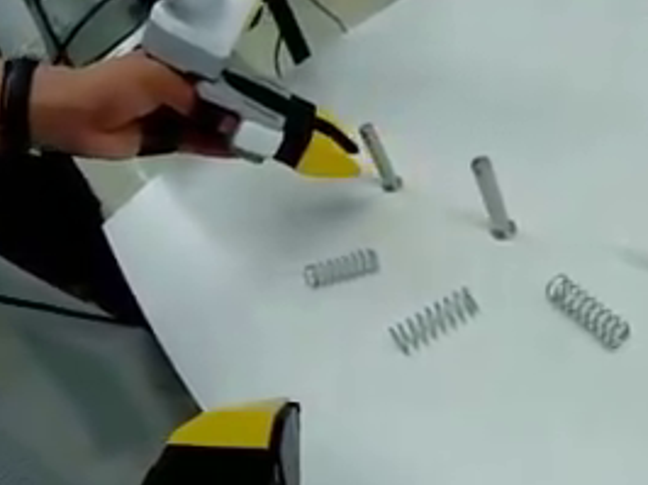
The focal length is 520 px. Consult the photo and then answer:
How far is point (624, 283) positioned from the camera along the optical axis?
0.798ft

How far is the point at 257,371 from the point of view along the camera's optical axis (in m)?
0.335

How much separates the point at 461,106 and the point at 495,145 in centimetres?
8.6

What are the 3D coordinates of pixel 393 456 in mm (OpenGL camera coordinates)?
(28, -109, -246)

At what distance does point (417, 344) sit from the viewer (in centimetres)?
28.7

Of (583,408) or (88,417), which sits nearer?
(583,408)

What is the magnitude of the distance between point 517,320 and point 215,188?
382 millimetres

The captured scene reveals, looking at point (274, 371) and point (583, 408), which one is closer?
point (583, 408)

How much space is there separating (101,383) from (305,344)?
161mm

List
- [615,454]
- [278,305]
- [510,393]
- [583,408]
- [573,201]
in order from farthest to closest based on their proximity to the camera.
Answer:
[278,305] → [573,201] → [510,393] → [583,408] → [615,454]

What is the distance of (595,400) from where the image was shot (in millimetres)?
210

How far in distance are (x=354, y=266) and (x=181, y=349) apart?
155 mm

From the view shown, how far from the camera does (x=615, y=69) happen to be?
1.276ft

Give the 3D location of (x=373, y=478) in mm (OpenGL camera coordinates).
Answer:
(17, -119, -243)

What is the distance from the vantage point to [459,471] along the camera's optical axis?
0.223 m

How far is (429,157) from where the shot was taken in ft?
1.363

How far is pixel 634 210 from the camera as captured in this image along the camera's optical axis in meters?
0.272

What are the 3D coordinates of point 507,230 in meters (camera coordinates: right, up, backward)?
(0.115, 0.007, -0.308)

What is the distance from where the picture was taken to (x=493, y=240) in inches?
12.43

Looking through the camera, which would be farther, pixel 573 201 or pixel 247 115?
pixel 247 115

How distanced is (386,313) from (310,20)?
161.43 inches

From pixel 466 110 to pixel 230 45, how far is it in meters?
0.231

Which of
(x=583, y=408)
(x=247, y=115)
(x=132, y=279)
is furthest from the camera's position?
(x=132, y=279)
